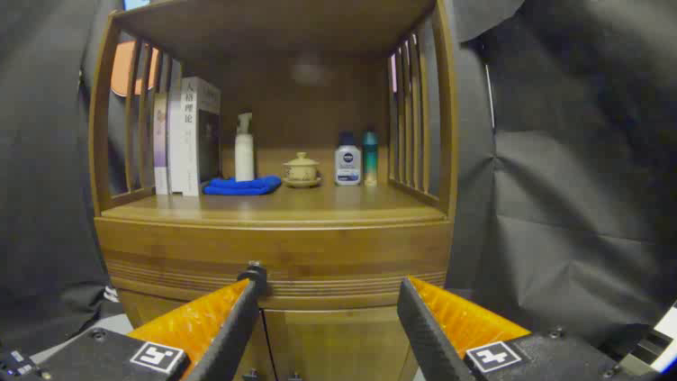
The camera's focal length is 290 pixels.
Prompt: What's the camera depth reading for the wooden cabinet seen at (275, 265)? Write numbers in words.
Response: Thirty-seven centimetres

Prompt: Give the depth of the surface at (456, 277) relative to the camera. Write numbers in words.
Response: One hundred fifteen centimetres

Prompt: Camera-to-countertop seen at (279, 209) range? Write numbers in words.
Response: Forty-six centimetres

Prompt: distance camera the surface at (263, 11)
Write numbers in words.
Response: Thirty-nine centimetres

